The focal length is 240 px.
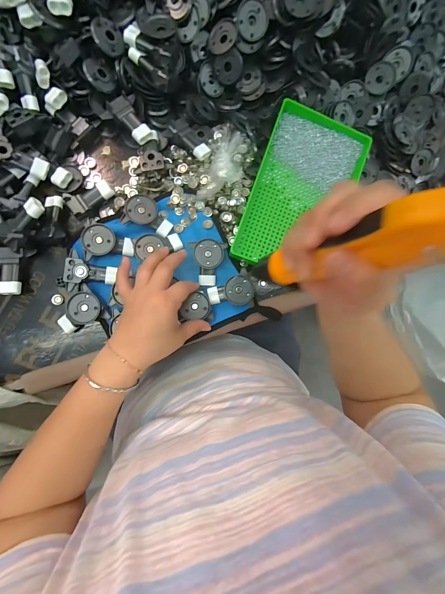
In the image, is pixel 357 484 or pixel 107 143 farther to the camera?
pixel 107 143

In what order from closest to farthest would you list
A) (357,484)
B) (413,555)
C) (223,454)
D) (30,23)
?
(413,555) → (357,484) → (223,454) → (30,23)

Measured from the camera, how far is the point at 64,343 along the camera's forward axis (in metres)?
0.341

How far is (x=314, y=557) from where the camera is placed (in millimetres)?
166

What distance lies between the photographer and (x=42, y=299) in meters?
0.341

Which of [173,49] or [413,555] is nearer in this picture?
[413,555]

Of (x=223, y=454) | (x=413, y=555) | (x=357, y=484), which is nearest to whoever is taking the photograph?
(x=413, y=555)

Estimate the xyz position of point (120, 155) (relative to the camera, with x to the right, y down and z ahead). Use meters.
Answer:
(-0.156, -0.216, 0.365)

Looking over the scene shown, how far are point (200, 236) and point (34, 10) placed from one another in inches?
12.58

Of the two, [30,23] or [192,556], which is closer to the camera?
[192,556]

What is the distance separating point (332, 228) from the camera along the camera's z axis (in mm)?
138

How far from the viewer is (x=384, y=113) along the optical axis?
379mm

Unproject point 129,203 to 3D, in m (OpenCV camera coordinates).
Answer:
(-0.130, -0.131, 0.333)

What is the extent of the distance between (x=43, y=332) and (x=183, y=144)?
339 millimetres

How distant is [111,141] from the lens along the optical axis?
365 millimetres

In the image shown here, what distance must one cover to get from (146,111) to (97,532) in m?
0.487

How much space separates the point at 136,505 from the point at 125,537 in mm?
22

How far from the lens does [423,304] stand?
629 millimetres

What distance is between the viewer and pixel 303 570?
0.529 ft

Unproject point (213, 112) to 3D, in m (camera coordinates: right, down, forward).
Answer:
(-0.015, -0.290, 0.376)

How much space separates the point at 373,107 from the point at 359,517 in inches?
20.74

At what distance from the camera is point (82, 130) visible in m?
0.342

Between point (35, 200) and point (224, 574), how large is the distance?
0.418 m
